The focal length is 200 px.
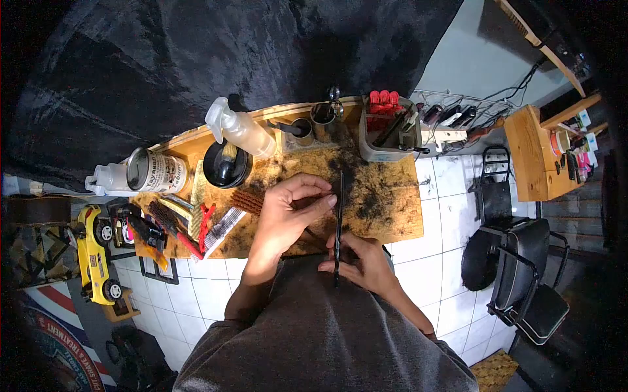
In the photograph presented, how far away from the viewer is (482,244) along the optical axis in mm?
1101

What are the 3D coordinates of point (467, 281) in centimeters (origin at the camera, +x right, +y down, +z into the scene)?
(123.4, 63.2, 112.4)

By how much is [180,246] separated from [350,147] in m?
0.452

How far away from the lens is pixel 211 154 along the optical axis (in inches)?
14.37

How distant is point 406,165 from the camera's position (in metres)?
0.363

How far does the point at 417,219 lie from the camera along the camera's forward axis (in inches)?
14.12

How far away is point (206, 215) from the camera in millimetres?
390

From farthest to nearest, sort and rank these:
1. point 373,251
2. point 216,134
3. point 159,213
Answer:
point 159,213
point 373,251
point 216,134

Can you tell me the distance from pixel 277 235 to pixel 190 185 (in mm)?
305

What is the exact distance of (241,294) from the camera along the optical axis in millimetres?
283

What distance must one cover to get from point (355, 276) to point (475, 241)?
147.6 cm

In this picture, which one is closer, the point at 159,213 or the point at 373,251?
the point at 373,251

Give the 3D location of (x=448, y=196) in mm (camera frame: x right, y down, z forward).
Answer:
(992, -29, 1192)

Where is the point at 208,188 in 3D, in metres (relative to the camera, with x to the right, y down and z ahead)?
(-0.226, -0.028, 0.403)

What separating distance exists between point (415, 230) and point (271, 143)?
13.15 inches

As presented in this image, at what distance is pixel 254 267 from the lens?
0.825 ft

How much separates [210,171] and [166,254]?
270 millimetres

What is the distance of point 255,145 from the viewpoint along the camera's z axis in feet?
1.127

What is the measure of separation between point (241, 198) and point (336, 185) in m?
0.180

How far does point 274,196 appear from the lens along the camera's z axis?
0.821 ft

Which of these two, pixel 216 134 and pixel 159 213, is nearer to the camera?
pixel 216 134

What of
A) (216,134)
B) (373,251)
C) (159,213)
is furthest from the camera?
(159,213)
